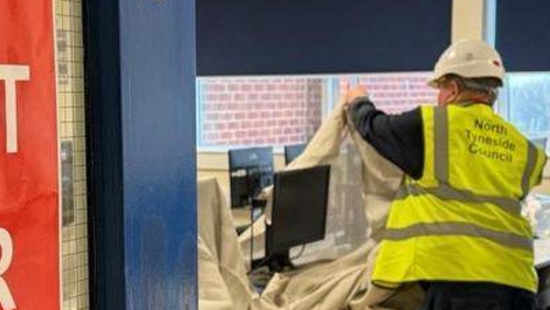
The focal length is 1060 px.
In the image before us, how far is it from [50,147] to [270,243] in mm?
2668

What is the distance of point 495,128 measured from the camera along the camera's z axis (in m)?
3.25

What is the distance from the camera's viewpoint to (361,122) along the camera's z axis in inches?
133

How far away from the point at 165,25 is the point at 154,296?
36 centimetres

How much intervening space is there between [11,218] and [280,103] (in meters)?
7.61

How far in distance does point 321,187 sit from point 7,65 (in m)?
2.78

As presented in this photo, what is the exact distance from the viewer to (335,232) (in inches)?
156

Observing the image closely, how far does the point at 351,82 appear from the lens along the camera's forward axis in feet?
26.4

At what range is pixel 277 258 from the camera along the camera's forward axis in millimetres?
3852

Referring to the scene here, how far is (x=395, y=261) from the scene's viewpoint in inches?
130

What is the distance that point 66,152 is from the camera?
1241 millimetres

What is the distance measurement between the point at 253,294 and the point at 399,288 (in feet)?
1.80

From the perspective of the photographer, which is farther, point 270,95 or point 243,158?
point 270,95

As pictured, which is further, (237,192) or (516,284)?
(237,192)

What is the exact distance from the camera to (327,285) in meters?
3.59

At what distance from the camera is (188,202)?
57.4 inches

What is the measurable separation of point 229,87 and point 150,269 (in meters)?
7.22

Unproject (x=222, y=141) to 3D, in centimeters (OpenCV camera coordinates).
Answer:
(-43, -11, 867)

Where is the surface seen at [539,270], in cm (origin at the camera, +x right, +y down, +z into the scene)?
(105, 47, 432)

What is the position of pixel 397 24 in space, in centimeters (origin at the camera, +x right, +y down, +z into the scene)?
(85, -91, 760)

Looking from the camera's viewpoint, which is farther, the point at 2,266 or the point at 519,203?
the point at 519,203

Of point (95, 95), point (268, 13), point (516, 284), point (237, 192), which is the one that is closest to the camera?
point (95, 95)

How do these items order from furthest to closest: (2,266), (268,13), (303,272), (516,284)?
1. (268,13)
2. (303,272)
3. (516,284)
4. (2,266)
